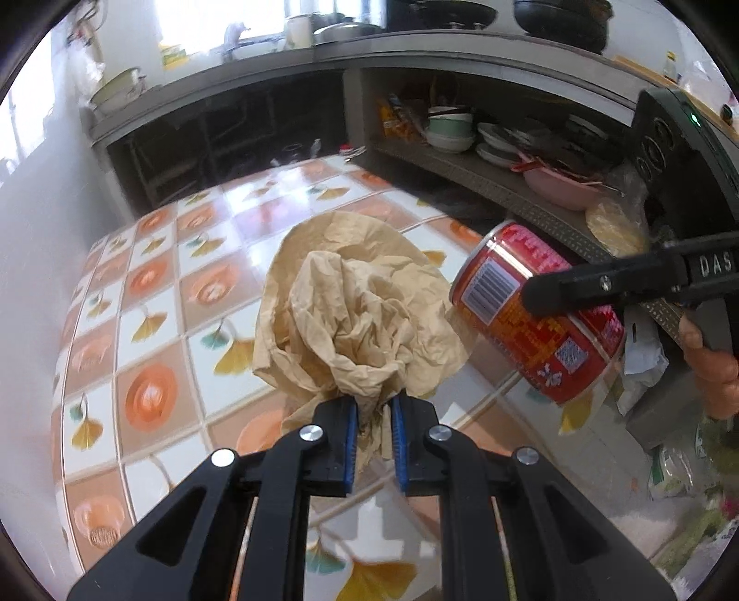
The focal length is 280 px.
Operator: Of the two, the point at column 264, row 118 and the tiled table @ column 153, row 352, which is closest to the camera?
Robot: the tiled table @ column 153, row 352
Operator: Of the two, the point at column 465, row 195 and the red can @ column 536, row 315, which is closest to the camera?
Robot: the red can @ column 536, row 315
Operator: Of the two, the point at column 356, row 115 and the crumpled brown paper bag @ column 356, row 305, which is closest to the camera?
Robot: the crumpled brown paper bag @ column 356, row 305
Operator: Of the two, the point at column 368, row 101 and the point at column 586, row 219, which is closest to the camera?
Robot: the point at column 586, row 219
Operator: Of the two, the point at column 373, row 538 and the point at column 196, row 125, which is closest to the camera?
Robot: the point at column 373, row 538
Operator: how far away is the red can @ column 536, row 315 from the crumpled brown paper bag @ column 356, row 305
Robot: 8.2 cm
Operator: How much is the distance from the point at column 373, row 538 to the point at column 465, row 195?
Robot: 134.1 cm
